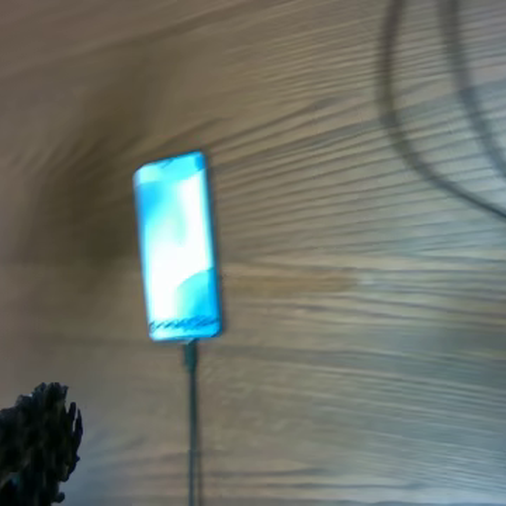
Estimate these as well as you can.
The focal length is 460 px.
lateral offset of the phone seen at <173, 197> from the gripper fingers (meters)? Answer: 0.119 m left to line up with the phone seen at <173, 197>.
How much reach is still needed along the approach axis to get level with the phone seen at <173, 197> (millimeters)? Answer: It's 307 mm.
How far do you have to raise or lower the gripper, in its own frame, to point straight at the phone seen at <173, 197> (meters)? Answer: For the arm to point straight at the phone seen at <173, 197>, its up/down shift in gripper coordinates is 0.051 m down.
